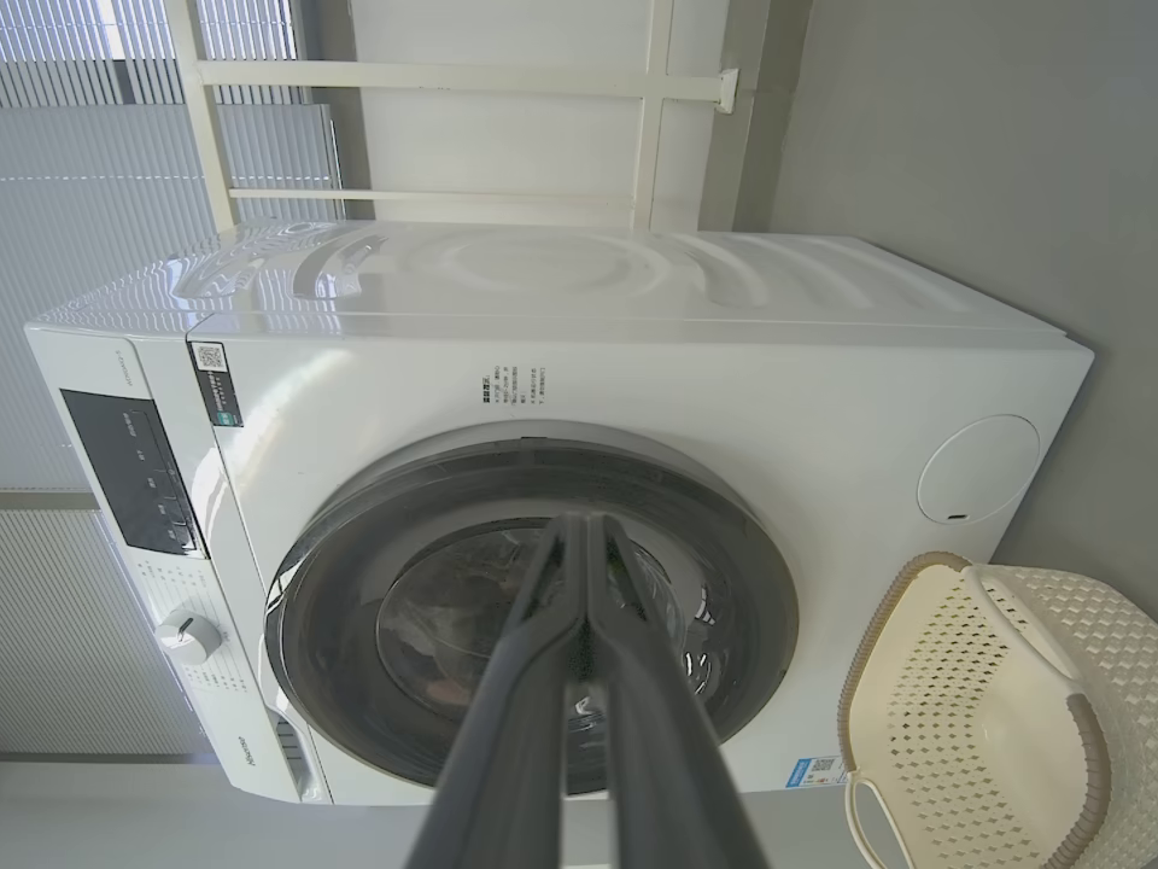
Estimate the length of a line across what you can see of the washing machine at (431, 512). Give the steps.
Actual size: about 75.1 cm
Opposite edges: (106, 518), (1018, 502)
Size in pixels = sqrt((1018 - 106)^2 + (518 - 502)^2) = 912 px
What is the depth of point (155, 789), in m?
1.674
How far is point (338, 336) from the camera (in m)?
0.399
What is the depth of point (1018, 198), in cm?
52.2
